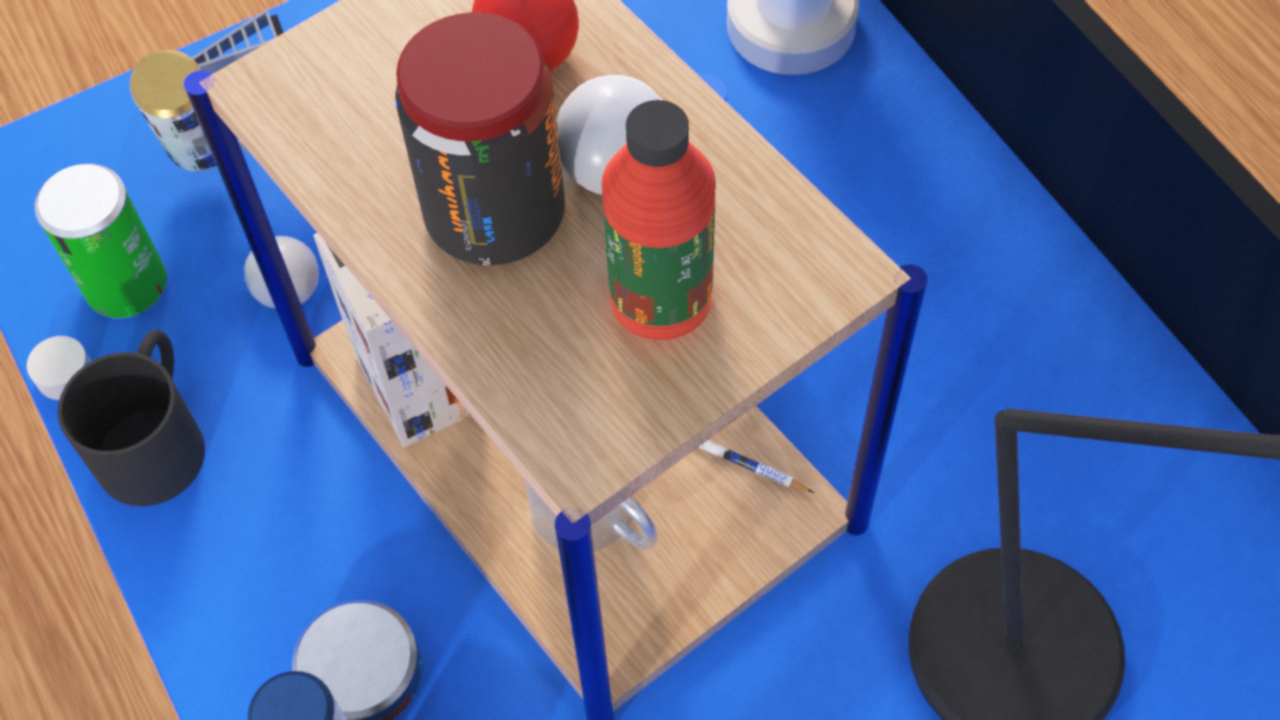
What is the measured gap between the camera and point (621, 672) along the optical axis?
3.709 ft

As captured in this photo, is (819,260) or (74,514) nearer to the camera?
(819,260)

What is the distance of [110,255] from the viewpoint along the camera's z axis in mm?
1227

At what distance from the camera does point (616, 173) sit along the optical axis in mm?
802

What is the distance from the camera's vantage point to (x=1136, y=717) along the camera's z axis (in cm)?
112.5

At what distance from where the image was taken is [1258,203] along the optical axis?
1.115 m

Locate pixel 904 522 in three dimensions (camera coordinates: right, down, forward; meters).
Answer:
(0.192, 0.118, 1.200)

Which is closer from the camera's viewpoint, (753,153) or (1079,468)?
(753,153)

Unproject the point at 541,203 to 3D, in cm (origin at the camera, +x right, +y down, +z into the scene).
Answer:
(-5.3, -8.4, 88.7)

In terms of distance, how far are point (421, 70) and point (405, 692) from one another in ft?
1.552

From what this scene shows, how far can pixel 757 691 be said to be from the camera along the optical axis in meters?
1.140

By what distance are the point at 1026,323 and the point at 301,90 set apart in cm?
59.7

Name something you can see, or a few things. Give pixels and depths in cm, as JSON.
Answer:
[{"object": "jar", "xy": [481, 137], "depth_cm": 82.0}]

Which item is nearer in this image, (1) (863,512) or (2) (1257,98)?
(1) (863,512)

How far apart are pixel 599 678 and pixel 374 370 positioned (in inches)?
10.88

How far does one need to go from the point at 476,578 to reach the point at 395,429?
0.126 metres

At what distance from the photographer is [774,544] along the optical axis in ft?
3.854

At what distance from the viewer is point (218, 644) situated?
1.166 m
